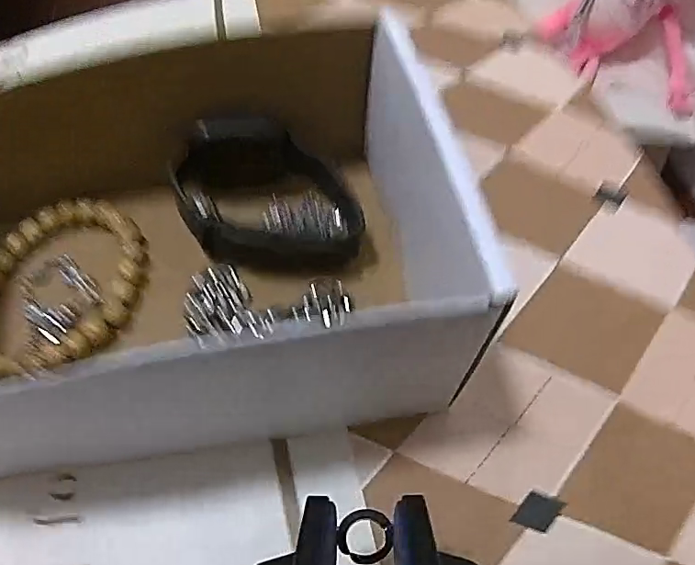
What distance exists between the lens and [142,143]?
0.20 meters

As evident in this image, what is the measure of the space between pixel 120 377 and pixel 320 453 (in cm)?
7.7

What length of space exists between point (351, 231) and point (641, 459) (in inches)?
5.16

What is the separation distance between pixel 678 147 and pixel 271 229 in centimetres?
78.8

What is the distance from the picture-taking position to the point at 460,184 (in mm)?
136

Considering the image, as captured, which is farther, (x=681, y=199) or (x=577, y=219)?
(x=681, y=199)

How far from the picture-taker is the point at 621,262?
21.2 cm

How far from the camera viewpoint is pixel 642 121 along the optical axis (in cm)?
64.8

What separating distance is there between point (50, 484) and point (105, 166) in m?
0.12

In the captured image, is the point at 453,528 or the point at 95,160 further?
the point at 95,160

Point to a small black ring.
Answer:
(363, 536)

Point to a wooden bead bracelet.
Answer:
(64, 285)

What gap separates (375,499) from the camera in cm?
16.1

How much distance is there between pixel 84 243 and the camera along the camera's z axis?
20.6 cm

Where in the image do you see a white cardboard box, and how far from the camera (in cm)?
(138, 410), 13.1 cm

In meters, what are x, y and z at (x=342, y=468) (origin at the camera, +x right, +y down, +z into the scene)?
(-0.002, 0.057, 0.166)

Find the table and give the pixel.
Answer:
[613, 310]

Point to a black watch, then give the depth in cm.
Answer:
[263,190], 22.0 cm

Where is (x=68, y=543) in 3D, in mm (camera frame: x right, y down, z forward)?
(-90, 79, 148)

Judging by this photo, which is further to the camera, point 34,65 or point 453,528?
point 34,65

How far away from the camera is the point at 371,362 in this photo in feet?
0.44

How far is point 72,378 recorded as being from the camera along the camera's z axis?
0.353 ft
